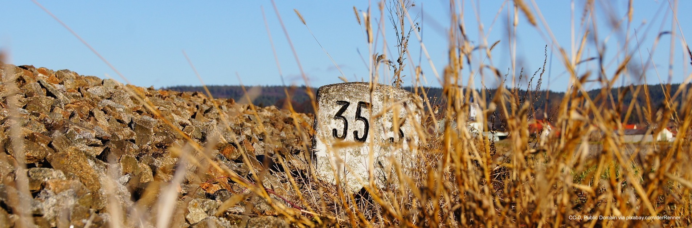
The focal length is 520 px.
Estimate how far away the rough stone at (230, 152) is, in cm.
444.1
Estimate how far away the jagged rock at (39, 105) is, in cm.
448.8
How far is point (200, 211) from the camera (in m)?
2.986
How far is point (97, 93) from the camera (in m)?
5.816
